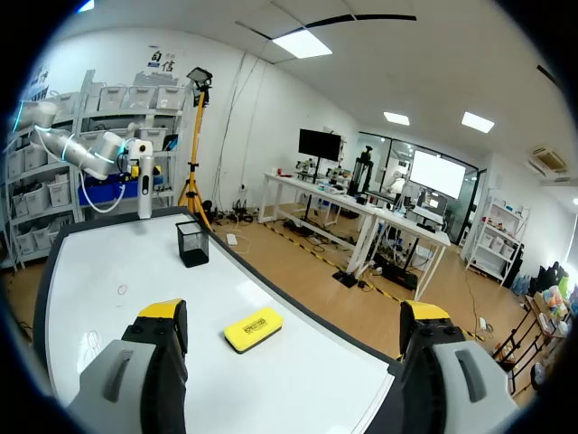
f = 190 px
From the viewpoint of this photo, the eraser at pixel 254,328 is 28.8 centimeters away.
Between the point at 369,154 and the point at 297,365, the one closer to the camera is the point at 297,365.
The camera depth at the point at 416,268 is 226.8 centimeters.
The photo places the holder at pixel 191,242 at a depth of 41.5 centimeters.
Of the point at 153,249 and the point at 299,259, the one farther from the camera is the point at 299,259.
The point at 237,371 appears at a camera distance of 22.2 centimeters.
